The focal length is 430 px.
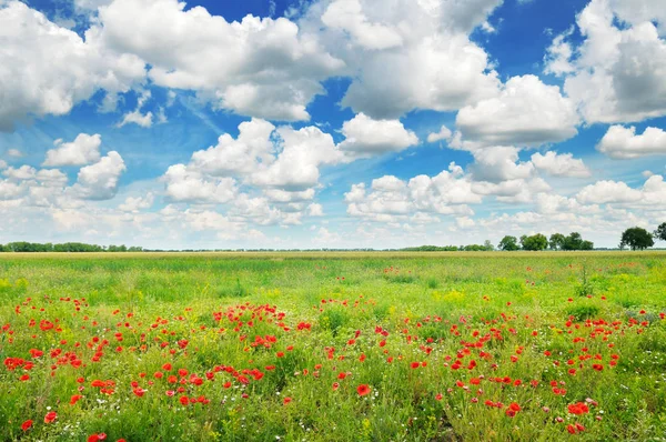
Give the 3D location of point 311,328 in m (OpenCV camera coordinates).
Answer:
(-0.44, 2.19, 8.76)

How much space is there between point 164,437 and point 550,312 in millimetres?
9203

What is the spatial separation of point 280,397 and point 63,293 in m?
12.2

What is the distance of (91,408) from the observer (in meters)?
5.20

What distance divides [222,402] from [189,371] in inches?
55.2

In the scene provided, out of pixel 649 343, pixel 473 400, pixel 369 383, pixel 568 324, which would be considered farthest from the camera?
pixel 568 324

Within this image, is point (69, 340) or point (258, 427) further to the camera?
point (69, 340)

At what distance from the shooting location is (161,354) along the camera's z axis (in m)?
6.43

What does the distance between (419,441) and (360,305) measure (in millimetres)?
6481

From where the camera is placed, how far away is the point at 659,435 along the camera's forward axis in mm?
4473

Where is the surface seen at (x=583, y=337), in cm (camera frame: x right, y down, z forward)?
(437, 203, 748)

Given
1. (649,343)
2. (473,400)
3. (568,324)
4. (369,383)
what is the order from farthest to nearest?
(568,324) → (649,343) → (369,383) → (473,400)

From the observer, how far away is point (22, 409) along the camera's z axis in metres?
5.05

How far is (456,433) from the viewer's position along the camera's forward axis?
4.68 m

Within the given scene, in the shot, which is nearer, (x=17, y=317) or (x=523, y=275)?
(x=17, y=317)

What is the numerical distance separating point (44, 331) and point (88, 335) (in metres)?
0.86

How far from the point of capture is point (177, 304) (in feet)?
39.3

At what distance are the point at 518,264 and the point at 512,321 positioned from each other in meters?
22.3

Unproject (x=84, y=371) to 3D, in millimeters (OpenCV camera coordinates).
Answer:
(-3508, 2127, 6059)

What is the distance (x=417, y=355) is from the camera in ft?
21.1

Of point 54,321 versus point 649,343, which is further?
point 54,321

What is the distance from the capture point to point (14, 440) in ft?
14.0

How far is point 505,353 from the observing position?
6641mm
